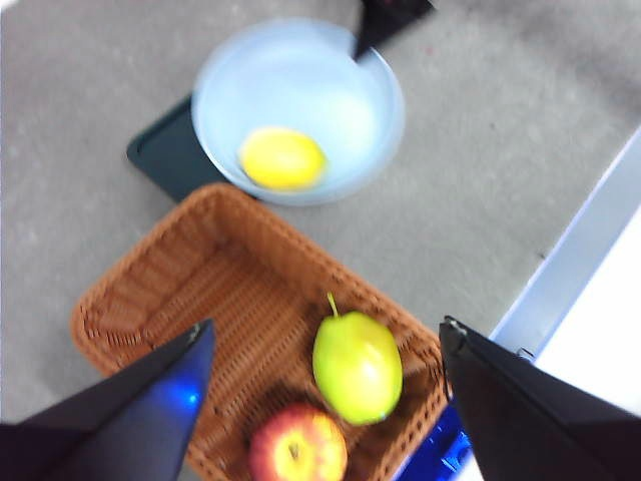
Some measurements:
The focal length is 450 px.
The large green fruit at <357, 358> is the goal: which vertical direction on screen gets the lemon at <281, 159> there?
down

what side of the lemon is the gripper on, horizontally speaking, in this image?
right

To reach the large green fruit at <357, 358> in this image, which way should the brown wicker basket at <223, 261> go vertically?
down

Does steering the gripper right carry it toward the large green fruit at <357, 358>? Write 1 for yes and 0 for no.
1

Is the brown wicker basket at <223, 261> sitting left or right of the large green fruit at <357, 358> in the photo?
left

